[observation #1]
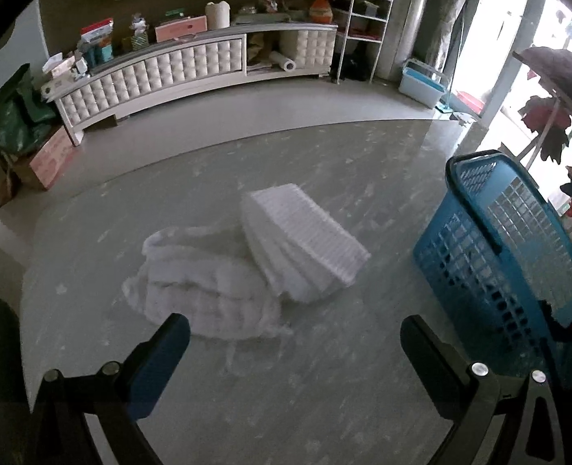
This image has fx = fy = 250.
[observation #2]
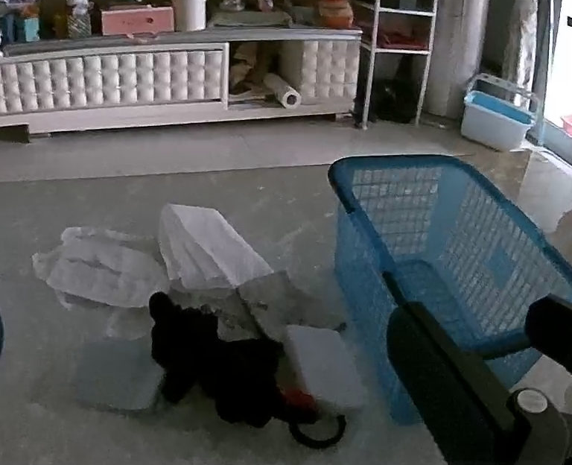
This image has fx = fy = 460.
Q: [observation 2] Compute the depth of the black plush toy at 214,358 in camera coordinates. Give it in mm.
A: Close to 347 millimeters.
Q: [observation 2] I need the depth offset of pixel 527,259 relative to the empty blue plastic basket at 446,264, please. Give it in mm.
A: That's about -106 millimeters.
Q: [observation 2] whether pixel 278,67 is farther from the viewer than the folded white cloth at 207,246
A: Yes.
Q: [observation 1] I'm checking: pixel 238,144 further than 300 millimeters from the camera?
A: Yes.
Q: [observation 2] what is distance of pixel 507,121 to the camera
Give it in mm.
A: Close to 1795 millimeters.
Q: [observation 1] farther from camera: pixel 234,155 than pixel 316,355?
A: Yes.
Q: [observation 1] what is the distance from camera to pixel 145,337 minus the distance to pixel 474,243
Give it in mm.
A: 38 millimeters farther.
